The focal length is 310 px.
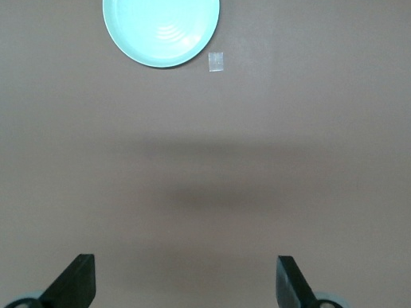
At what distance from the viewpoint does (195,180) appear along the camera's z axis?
0.546 meters

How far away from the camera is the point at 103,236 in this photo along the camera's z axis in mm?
582

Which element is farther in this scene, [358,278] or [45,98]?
[358,278]

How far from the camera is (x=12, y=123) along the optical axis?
1.792ft

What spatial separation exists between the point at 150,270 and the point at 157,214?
0.115 metres

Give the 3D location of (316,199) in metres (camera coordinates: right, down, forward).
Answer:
(0.194, 0.079, 0.539)

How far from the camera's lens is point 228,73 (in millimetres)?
503

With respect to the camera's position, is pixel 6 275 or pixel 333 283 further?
pixel 6 275

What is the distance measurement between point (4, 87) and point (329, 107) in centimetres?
55.7

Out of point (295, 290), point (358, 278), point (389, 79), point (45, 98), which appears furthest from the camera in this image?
point (358, 278)

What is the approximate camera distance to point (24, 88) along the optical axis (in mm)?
531

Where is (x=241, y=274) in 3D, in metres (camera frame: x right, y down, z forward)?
(0.068, 0.226, 0.580)

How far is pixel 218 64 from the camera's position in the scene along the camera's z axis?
50.1 cm

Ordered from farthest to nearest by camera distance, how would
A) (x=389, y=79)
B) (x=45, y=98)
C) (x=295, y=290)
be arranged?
(x=45, y=98)
(x=389, y=79)
(x=295, y=290)

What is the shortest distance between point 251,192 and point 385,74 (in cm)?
29.1

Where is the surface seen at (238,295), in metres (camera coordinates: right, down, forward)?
(0.063, 0.267, 0.590)

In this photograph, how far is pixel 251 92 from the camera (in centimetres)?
50.7

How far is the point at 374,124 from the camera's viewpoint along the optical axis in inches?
19.89

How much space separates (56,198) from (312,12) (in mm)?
545

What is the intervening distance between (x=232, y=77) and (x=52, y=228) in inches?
17.09

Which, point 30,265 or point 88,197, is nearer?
point 88,197

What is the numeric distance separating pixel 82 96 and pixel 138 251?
302 mm

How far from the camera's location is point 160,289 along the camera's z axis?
59.9cm
